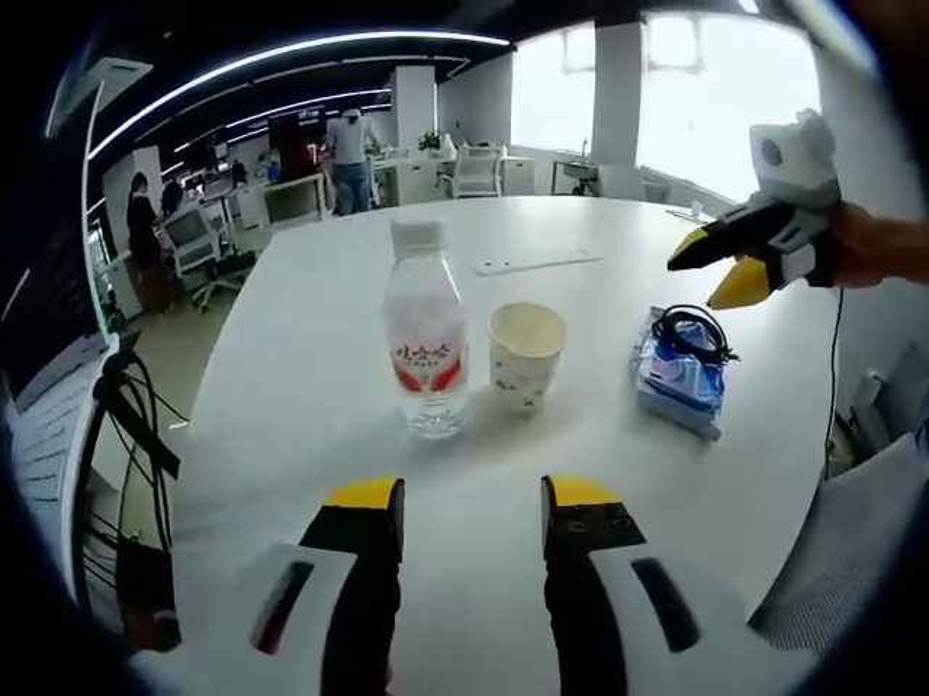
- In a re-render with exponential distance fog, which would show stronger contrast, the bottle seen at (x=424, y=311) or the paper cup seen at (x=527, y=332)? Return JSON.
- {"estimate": "the bottle"}
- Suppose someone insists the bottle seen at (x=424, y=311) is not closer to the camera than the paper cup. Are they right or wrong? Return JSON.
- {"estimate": "wrong"}
